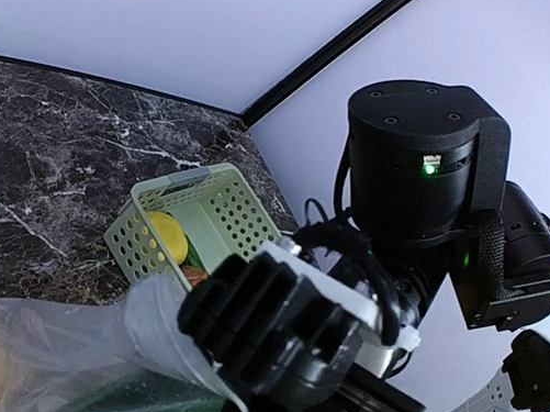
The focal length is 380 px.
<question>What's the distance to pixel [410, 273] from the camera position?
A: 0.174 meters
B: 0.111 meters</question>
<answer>A: 0.174 meters</answer>
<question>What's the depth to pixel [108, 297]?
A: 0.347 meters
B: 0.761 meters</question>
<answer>A: 0.347 meters</answer>
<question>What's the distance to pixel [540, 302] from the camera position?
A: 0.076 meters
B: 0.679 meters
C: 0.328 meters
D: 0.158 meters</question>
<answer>D: 0.158 meters</answer>
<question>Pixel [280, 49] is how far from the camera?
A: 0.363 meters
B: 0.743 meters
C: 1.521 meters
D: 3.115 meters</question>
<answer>B: 0.743 meters</answer>
